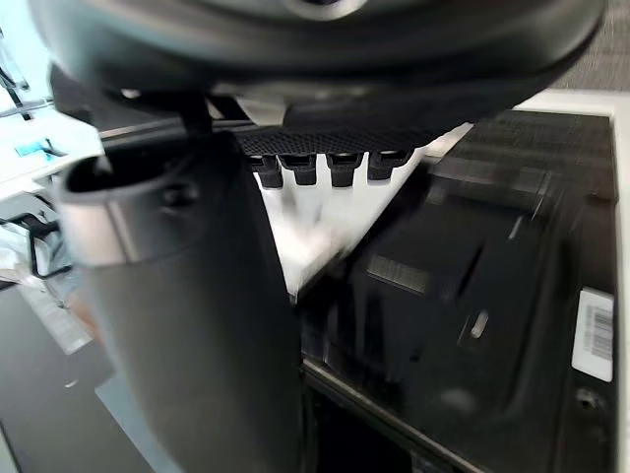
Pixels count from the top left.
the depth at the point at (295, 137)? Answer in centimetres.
The camera is 7.0 cm from the point at (295, 137).
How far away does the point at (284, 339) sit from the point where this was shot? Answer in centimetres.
About 6.9 cm from the camera.
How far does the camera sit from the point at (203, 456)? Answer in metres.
The point at (203, 456) sits about 0.062 m away.
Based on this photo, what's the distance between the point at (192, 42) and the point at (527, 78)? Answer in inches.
The distance is about 2.0 in.
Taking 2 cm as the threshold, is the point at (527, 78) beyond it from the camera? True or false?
true
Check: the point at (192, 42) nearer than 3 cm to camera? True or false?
false
